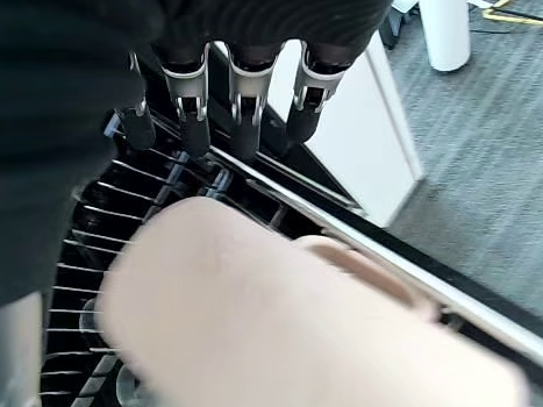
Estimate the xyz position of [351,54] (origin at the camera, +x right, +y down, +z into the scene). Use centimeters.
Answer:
(1.9, -3.6, 9.2)

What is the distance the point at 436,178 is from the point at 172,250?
60.6cm

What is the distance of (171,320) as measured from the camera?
0.084 metres

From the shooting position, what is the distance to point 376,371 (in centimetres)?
8.3

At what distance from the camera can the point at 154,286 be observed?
8.6 cm

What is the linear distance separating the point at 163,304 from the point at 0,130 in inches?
2.18

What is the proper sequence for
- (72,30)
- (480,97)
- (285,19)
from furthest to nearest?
(480,97) → (285,19) → (72,30)

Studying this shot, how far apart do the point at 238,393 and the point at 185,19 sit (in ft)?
0.260

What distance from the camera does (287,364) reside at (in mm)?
84

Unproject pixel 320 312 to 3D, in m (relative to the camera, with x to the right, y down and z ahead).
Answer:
(0.011, 0.026, 0.089)

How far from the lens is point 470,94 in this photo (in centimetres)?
64.9

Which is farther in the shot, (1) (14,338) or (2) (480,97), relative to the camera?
(2) (480,97)

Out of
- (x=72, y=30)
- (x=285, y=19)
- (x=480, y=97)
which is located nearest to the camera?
(x=72, y=30)

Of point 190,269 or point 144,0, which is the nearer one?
point 144,0

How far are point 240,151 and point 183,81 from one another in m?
0.048

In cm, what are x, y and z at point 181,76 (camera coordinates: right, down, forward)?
(-2.8, -4.0, 11.4)

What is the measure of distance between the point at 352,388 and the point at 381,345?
0.012m

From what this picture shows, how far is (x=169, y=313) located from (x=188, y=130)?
0.276ft

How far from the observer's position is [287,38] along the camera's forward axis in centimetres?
8.1

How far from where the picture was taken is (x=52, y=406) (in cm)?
25.5

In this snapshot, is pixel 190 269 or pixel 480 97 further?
pixel 480 97

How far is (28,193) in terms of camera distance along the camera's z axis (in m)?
0.047

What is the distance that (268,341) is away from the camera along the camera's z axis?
8.5cm
